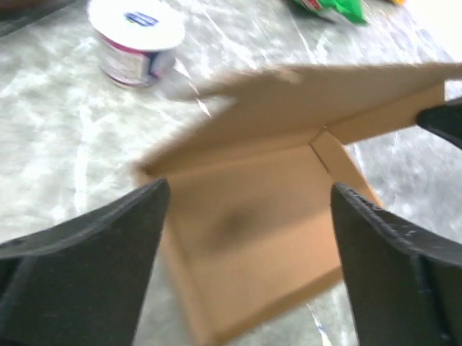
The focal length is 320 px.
If the goal is to get the yogurt cup nearer the photo's vertical midline, should I tap its left or right side?
Left
Would the yogurt cup appear on the right or left if this photo were shown mirrored?
Right
